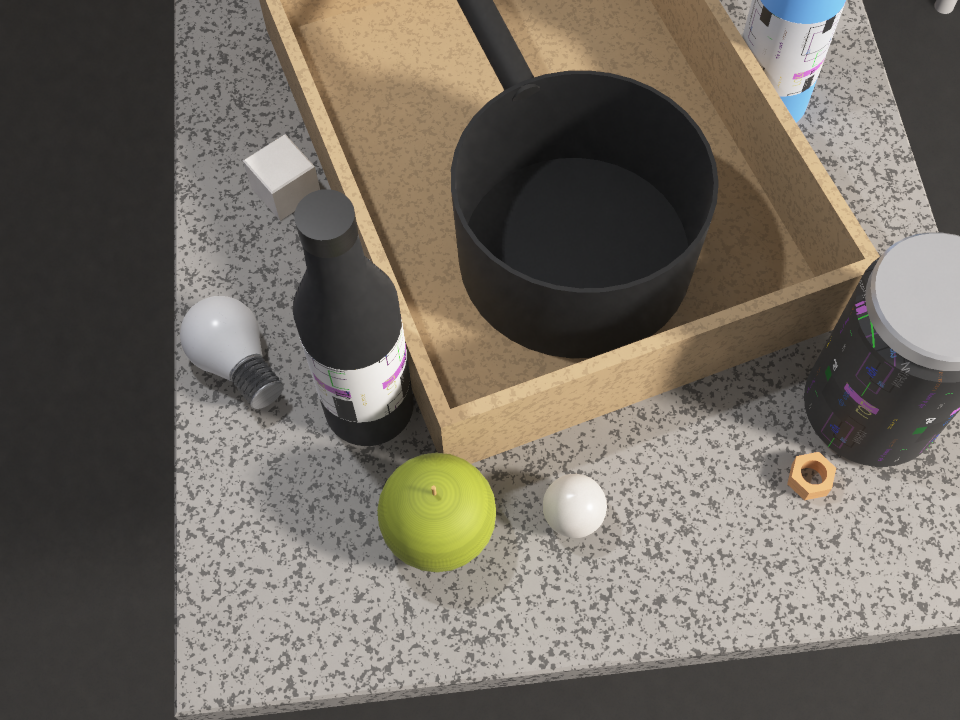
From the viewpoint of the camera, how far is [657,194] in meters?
0.868

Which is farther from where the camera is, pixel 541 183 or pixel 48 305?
pixel 48 305

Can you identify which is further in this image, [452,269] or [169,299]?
[169,299]

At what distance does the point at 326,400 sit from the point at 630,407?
0.667 feet

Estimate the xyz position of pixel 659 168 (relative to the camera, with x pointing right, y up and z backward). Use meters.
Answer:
(0.126, 0.135, -0.850)

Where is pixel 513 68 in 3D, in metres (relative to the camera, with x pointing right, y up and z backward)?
(0.022, 0.194, -0.803)

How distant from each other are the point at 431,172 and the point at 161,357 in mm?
784

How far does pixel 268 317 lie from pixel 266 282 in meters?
0.028

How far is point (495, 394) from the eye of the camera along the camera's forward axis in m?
0.725

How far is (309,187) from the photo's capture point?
863 millimetres

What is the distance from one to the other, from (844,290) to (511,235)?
0.231 m

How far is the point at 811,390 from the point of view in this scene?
2.552 feet

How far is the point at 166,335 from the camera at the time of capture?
5.160 ft

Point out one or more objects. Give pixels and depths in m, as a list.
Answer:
- nut [817, 465]: 0.774 m
- bottle [350, 326]: 0.656 m

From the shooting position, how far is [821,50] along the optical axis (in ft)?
2.723

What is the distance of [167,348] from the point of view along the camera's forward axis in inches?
61.59

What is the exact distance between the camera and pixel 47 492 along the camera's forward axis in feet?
4.852

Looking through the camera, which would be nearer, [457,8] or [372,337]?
[372,337]
